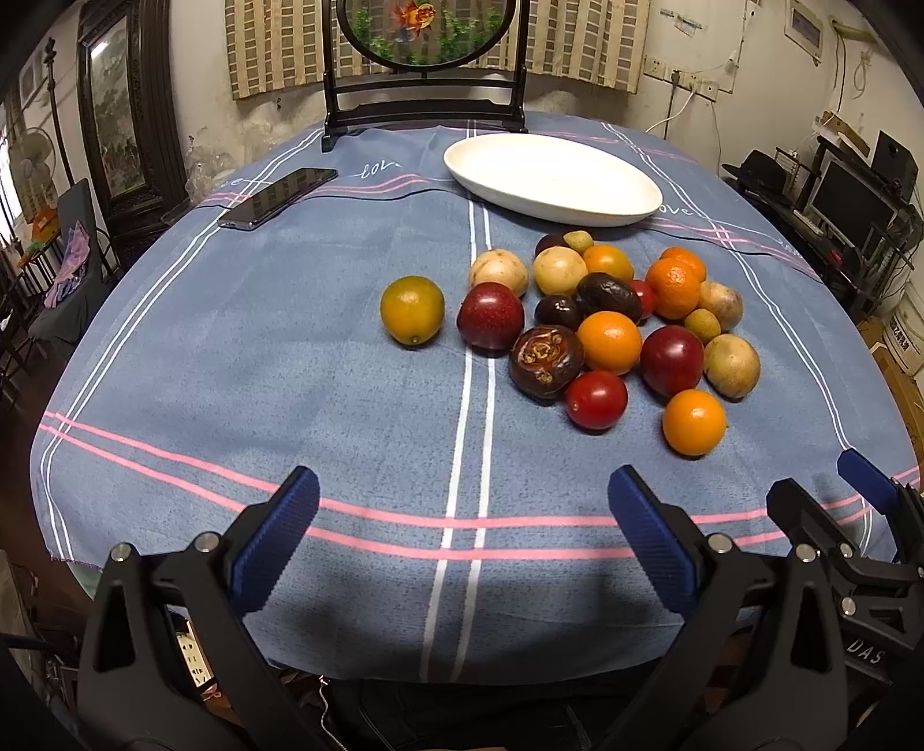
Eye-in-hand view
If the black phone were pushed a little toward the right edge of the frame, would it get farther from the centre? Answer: No
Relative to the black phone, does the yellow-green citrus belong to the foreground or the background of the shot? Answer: The foreground
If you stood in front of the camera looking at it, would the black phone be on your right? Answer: Yes
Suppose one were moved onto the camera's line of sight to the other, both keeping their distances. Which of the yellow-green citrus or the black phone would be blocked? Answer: The black phone
